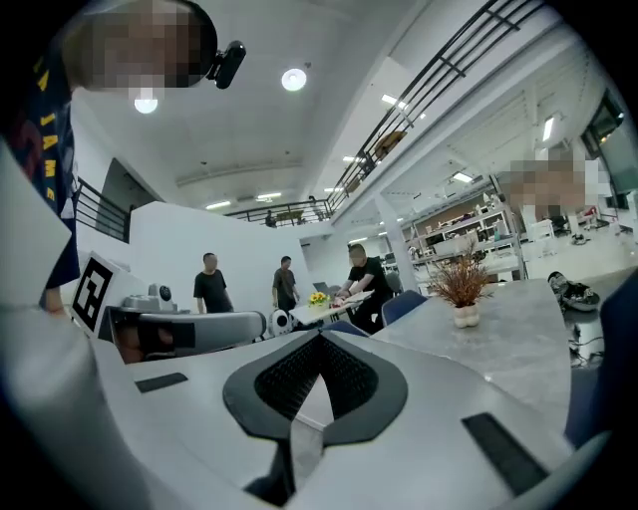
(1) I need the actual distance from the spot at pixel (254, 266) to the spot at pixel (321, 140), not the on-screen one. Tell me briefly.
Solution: Just about 14.7 ft.
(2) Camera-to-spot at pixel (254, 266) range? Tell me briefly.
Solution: Around 9.3 ft.
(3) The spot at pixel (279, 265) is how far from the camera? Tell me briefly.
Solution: Roughly 10.0 ft from the viewpoint.
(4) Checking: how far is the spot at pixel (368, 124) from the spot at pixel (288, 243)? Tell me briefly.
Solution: Just about 15.0 ft.
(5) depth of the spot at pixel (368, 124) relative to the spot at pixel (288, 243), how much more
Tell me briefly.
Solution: 1.6 ft behind.
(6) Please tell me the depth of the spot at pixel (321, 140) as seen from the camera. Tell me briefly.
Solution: Around 13.9 ft.
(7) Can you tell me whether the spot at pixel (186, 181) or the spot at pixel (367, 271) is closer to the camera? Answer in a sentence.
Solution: That would be the spot at pixel (367, 271).
